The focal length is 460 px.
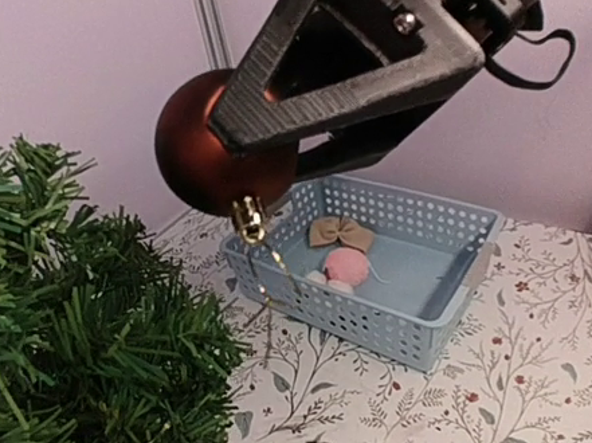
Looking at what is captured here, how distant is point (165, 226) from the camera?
78.5 cm

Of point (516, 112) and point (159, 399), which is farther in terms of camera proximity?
point (516, 112)

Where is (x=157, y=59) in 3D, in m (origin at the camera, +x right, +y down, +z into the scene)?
(-0.232, -0.277, 0.722)

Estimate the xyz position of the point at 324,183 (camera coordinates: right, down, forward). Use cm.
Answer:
(4.2, -5.7, 68.3)

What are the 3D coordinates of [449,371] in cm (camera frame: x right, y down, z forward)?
(16.2, 15.5, 44.6)

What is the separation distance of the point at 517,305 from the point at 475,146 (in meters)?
0.282

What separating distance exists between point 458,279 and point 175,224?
0.475 m

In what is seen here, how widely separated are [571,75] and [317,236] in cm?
43.6

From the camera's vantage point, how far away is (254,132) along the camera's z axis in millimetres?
119

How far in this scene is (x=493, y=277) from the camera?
0.549m

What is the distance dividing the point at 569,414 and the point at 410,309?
0.223 meters

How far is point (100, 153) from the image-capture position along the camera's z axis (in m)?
0.661

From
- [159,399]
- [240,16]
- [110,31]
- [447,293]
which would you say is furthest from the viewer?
[240,16]

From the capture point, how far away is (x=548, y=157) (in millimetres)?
623

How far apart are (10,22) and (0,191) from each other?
53.3cm

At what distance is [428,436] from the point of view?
0.387m

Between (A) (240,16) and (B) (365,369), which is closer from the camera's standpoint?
(B) (365,369)

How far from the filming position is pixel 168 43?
733 mm

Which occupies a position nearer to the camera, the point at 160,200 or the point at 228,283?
the point at 228,283

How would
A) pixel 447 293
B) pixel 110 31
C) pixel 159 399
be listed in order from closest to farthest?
pixel 159 399, pixel 447 293, pixel 110 31

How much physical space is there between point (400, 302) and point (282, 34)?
0.458m

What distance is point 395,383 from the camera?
446mm

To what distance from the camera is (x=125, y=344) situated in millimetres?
140
